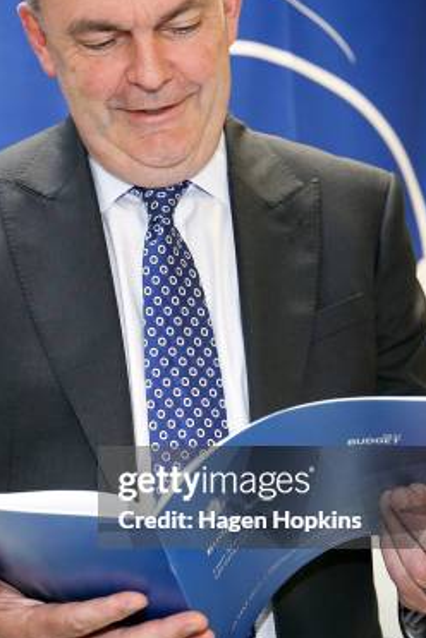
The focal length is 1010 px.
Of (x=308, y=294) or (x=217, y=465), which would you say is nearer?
(x=217, y=465)

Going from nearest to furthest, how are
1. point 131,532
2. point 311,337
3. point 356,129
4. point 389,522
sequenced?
point 131,532
point 389,522
point 311,337
point 356,129

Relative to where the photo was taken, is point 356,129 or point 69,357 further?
point 356,129

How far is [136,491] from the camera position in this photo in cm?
74

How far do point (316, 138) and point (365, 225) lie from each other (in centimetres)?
175

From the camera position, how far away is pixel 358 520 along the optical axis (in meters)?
0.80

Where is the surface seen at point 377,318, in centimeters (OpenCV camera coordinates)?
(17, 0, 108)

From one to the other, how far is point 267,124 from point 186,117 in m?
1.70

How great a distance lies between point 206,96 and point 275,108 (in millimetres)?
1701

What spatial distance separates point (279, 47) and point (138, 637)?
87.3 inches

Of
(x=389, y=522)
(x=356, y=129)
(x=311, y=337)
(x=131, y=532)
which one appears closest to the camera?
(x=131, y=532)

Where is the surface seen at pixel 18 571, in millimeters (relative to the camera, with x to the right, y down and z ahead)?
(-142, 185, 733)

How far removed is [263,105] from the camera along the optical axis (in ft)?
8.77

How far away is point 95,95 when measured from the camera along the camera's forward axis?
1.01 m

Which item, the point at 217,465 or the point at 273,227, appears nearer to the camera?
the point at 217,465

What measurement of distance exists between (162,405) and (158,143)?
264mm

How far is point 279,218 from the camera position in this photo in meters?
1.06

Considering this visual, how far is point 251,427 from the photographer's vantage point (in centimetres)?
65

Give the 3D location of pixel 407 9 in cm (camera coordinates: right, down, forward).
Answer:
(57, -90, 297)

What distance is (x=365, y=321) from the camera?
1.03m

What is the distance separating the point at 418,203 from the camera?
9.65ft

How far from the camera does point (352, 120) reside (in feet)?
9.32

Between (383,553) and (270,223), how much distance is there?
1.18 feet
